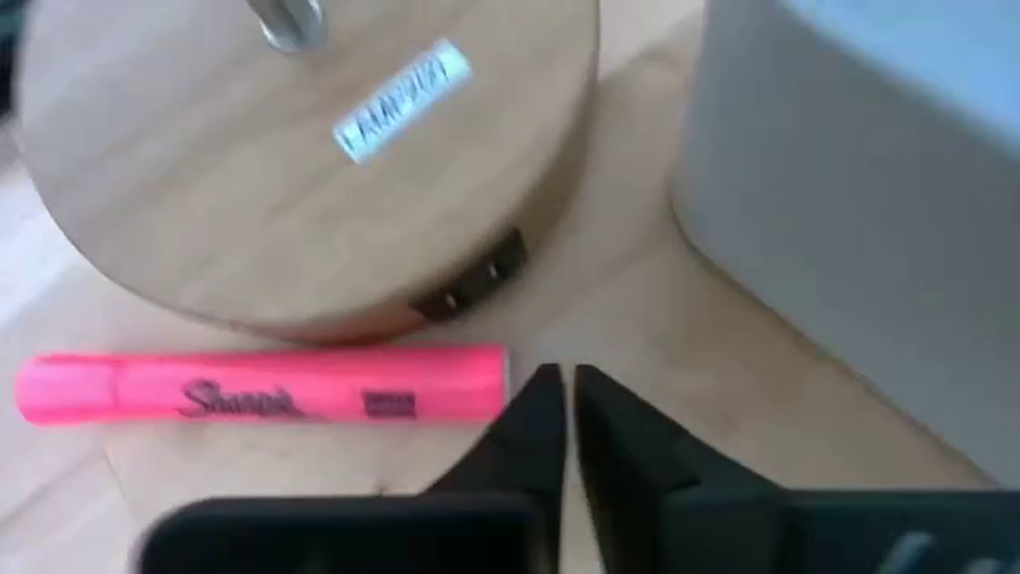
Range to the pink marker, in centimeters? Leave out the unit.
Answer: 11.9
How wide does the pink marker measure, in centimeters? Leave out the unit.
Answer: 1.6
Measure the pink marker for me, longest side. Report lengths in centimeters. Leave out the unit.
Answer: 11.8
